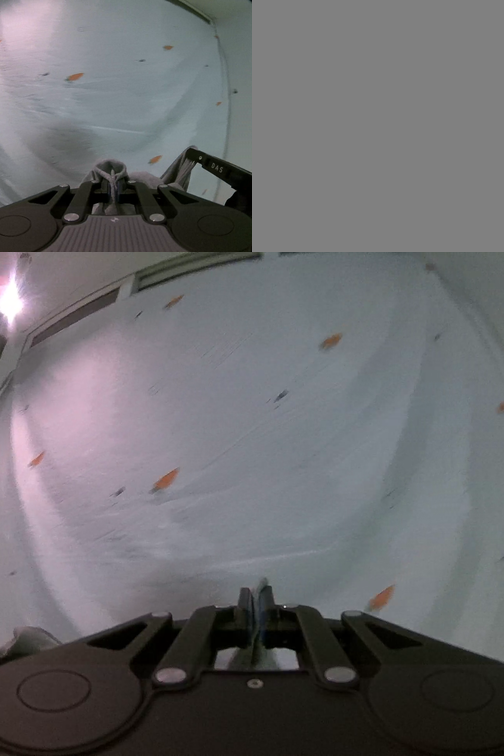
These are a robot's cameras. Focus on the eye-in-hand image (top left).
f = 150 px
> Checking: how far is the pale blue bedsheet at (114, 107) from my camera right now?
56.7 centimeters.
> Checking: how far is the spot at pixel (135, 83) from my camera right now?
60.6 centimeters.
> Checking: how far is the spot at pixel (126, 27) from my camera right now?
60.3 centimeters.
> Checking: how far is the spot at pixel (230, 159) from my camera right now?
78.7 centimeters.
